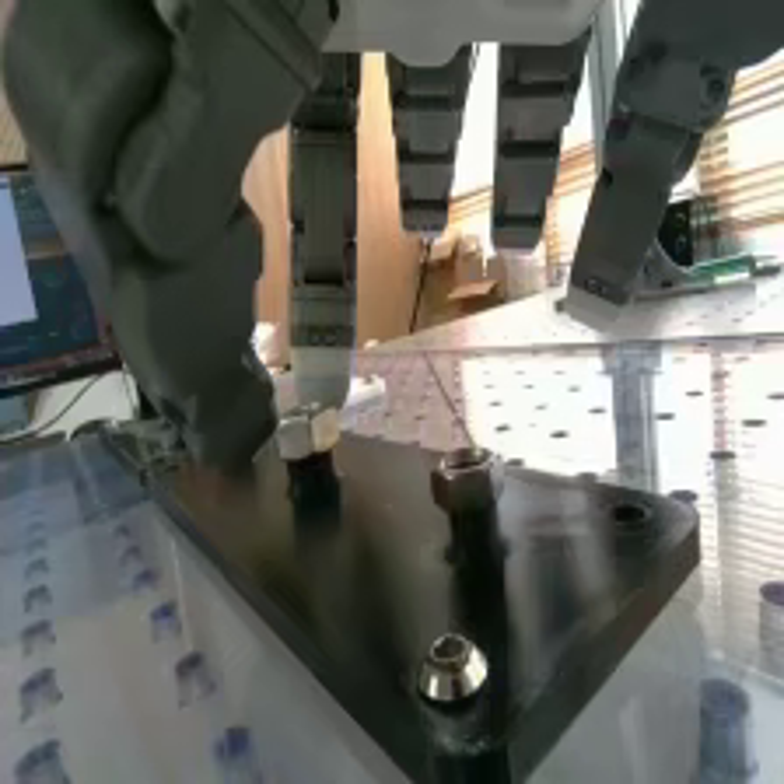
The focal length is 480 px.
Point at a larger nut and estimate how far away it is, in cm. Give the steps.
Location: (470, 481)
Edge pixels: (432, 481), (502, 481)
Size in pixels = 502 - 432 = 70 px
True size: about 1.3 cm
Distance = focal length * true size / size in pixels = 480 * 1.3 / 70 = 8.9 cm
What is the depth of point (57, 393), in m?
1.043
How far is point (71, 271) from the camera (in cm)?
91.8
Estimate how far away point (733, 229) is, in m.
1.828
